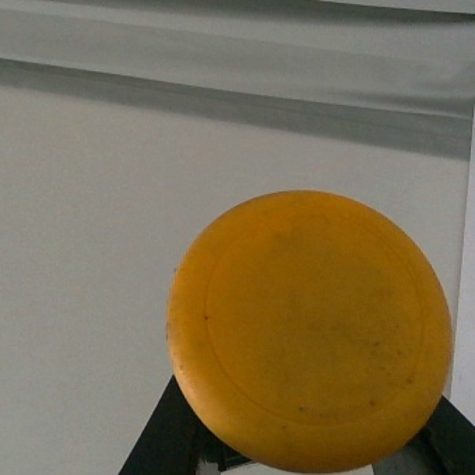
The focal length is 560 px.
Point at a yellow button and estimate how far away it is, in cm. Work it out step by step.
Pixel: (310, 329)
Edge pixels: (168, 331), (450, 331)
Apparent size = 450 − 168 = 282 px
Real size ≈ 3.6 cm
Distance = focal length × real size / apparent size = 560 × 3.6 / 282 = 7.1 cm
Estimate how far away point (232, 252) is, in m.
0.073
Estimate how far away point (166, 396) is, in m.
0.076
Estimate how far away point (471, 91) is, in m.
0.790
